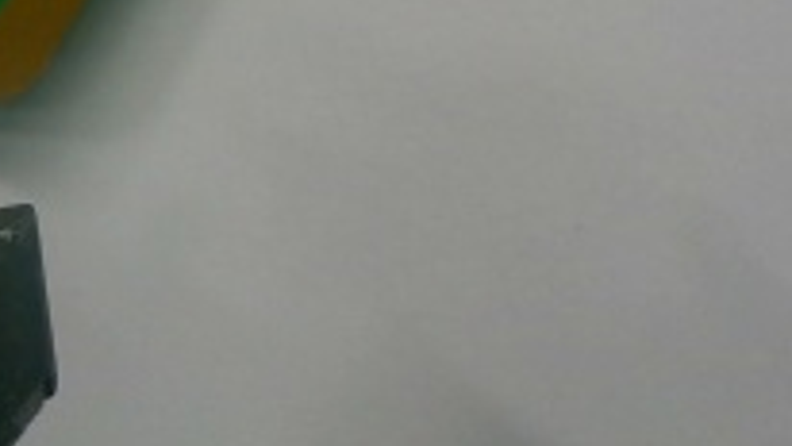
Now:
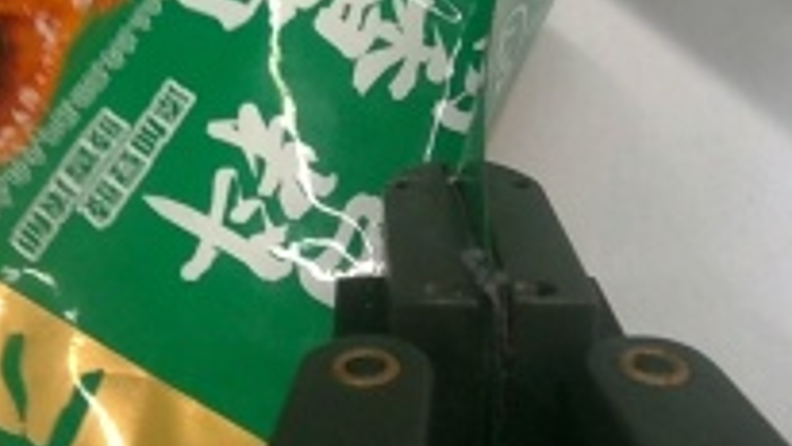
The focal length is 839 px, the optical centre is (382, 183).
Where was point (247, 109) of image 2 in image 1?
out of view
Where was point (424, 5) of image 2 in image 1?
out of view
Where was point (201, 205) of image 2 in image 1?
out of view
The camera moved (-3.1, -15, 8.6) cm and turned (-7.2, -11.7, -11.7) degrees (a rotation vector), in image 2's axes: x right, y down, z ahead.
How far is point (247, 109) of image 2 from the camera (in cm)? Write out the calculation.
Match in image 1: out of view, so can't triangulate
Depth by eye: about 14.4 cm
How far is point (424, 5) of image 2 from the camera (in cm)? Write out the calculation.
Match in image 1: out of view, so can't triangulate
Depth by eye: about 15.2 cm
